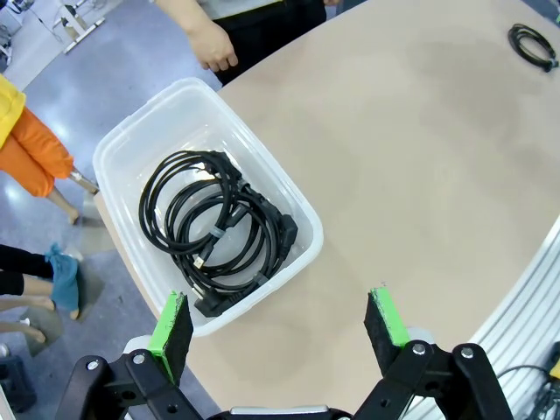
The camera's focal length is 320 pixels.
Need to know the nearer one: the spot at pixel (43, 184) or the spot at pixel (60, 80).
Should be the spot at pixel (43, 184).
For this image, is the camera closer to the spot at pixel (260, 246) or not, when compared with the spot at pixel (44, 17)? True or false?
true
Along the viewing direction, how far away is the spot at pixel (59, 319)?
Depth: 4.6ft.
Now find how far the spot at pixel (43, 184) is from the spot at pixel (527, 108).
Around 5.9ft, point to point.
